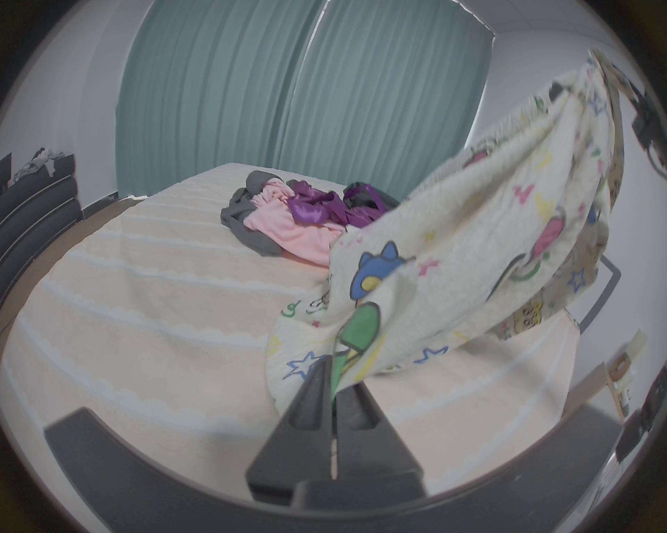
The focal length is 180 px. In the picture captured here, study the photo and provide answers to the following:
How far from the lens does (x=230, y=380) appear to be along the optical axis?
0.12 m

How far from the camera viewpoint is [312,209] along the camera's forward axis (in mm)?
300

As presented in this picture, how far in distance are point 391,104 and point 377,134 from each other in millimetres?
301

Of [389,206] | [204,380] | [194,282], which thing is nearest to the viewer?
[204,380]

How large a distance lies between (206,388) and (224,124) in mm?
1662

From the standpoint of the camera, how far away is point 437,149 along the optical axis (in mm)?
1432

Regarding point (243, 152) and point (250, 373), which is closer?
point (250, 373)

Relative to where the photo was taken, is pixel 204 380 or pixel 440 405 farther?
pixel 440 405

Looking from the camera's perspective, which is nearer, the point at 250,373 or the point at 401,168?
the point at 250,373

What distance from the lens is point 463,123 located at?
1265 millimetres

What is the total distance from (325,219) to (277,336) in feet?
0.72

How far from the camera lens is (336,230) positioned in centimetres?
31.6

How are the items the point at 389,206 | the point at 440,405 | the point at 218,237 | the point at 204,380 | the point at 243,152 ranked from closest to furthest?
the point at 204,380
the point at 440,405
the point at 218,237
the point at 389,206
the point at 243,152

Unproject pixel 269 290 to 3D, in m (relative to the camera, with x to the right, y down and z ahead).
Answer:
(-0.077, 0.029, 0.212)

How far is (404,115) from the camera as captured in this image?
3.936 feet

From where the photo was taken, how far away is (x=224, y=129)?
104.4 centimetres

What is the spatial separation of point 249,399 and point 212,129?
5.608 ft

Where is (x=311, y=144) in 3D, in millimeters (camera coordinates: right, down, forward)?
(-166, -963, 1253)

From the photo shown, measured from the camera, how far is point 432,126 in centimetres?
128.0

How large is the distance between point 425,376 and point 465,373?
70 mm

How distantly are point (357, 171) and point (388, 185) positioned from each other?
1.130 feet

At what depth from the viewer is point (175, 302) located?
0.504 ft

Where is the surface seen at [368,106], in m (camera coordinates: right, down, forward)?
(0.287, -1.279, 1.127)
